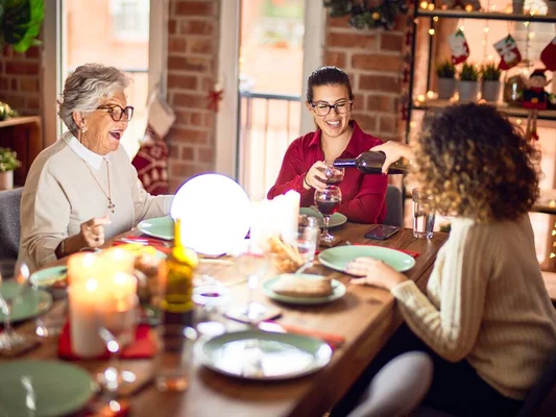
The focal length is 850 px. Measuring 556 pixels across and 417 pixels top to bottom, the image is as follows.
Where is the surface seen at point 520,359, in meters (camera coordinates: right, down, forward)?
(0.57, 0.36, 2.00)

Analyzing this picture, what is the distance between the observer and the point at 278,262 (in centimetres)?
223

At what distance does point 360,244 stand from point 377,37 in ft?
5.19

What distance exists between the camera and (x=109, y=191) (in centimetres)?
277

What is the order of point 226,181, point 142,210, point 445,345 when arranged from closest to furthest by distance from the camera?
point 445,345
point 226,181
point 142,210

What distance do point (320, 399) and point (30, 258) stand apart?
46.2 inches

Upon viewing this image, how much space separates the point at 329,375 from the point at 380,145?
4.38 feet

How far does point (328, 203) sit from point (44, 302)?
1012mm

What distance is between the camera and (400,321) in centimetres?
219

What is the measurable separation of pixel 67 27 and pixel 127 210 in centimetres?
214

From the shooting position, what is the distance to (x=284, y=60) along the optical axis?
4.18 meters

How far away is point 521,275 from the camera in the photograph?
1.97m

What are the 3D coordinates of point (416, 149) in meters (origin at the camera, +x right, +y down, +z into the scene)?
(0.34, -0.14, 2.05)

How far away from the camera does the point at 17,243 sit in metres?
2.68

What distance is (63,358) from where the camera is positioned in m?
1.62

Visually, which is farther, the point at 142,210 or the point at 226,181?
the point at 142,210

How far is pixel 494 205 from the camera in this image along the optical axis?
1952 millimetres

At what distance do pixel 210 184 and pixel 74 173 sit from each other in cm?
52

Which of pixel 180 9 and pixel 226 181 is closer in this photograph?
pixel 226 181

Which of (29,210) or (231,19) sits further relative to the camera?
(231,19)

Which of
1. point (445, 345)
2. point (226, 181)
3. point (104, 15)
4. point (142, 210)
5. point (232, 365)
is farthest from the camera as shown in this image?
point (104, 15)

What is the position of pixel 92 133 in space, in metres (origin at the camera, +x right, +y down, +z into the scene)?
(-0.60, -0.24, 2.70)

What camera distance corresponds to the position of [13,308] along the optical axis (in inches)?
67.8
